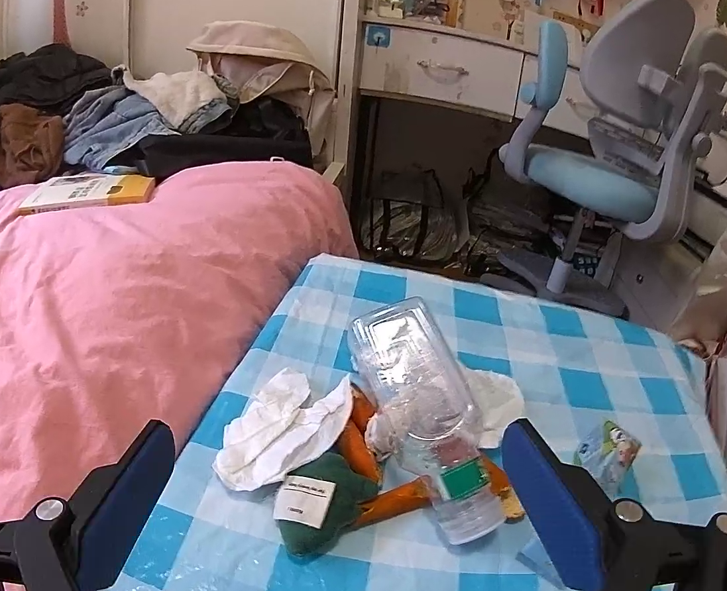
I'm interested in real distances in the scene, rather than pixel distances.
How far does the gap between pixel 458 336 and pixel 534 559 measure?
239 millimetres

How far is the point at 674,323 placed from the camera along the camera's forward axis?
76.3 centimetres

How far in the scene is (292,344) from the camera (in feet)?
1.183

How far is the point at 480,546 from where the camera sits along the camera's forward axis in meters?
0.221

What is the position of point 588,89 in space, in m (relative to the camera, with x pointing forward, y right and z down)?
(0.588, 0.412, -0.373)

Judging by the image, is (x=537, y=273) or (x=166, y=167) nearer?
(x=166, y=167)

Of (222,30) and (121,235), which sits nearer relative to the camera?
(121,235)

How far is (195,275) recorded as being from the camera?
1.227 ft

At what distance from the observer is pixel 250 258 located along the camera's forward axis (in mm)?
433

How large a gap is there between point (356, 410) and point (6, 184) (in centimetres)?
91.3

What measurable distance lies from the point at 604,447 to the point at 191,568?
280mm

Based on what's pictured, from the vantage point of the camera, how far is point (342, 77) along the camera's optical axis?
884 mm

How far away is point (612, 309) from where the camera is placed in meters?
0.996

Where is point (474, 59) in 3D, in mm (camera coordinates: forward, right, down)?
(877, 287, -593)

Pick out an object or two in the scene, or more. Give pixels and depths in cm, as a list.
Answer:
- orange wrapper (392, 499): 23.5 cm
- bed (41, 343): 24.7 cm
- plastic bottle (419, 403): 23.4 cm
- crumpled tissue (283, 439): 25.8 cm
- dark green wrapper (326, 509): 21.0 cm

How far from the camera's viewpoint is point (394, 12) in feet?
2.908

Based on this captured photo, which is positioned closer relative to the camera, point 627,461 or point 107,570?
point 107,570

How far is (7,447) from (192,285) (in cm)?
22.8
